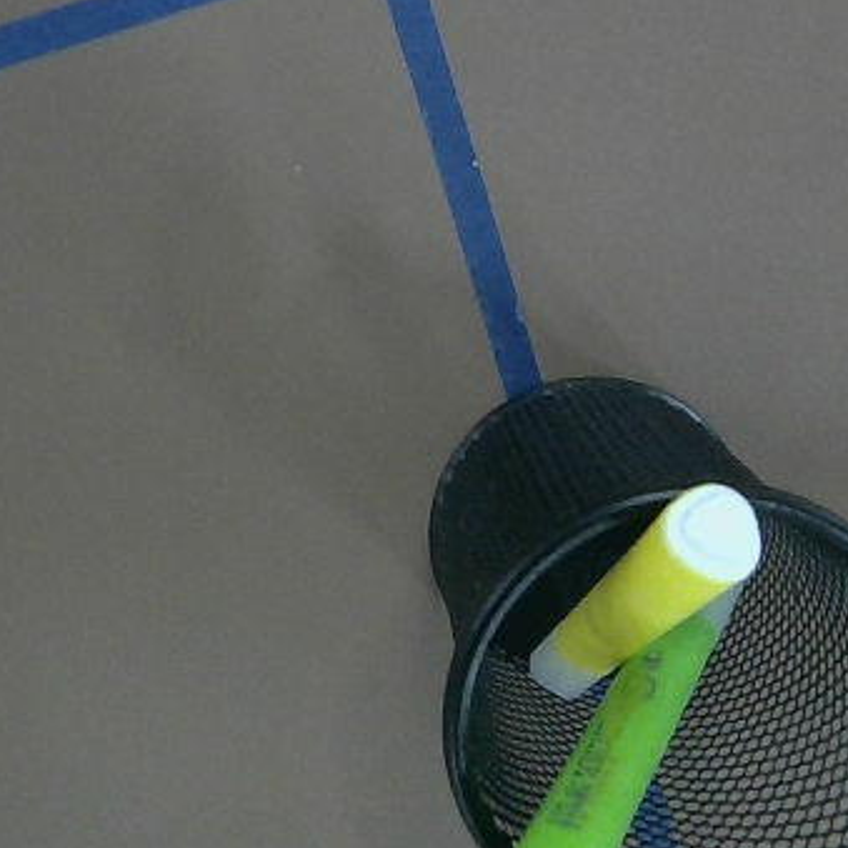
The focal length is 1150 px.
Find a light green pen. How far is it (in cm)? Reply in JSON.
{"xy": [579, 824], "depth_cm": 17.5}
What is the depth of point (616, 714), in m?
0.20
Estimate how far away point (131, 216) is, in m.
0.29
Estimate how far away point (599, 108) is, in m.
0.29
